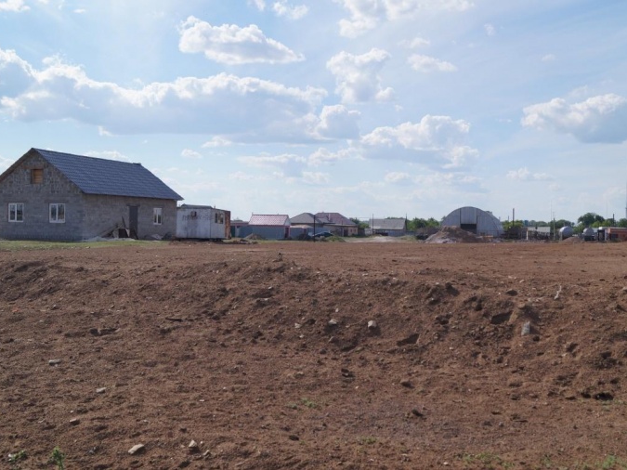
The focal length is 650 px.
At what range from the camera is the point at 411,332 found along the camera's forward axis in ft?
30.4

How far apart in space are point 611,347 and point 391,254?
39.6 ft

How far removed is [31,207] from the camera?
128ft

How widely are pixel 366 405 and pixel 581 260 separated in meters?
10.3

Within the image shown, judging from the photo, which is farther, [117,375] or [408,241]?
[408,241]

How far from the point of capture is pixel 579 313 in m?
8.93

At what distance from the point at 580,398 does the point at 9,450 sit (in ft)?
19.2

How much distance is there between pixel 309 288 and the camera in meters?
11.2

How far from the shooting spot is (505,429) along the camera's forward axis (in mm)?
6256

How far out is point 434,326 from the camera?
9.32 meters

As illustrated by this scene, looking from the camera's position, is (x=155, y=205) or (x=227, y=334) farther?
(x=155, y=205)

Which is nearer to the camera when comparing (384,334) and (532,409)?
(532,409)

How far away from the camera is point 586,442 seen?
585 cm

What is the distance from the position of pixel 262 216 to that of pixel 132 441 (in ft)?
233

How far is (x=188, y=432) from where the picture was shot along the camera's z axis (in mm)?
6076

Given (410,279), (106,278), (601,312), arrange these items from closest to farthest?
1. (601,312)
2. (410,279)
3. (106,278)

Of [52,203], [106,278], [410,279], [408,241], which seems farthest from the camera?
[408,241]

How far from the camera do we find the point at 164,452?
5.69 m

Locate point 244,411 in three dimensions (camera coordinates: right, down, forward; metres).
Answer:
(-0.71, 1.82, 6.77)

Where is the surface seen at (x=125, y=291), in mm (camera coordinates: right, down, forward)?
(-3619, 1085, 12612)

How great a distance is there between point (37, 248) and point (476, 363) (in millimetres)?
22482

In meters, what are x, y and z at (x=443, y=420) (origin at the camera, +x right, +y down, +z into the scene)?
(1.30, 1.86, 6.54)

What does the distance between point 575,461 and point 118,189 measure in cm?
3748
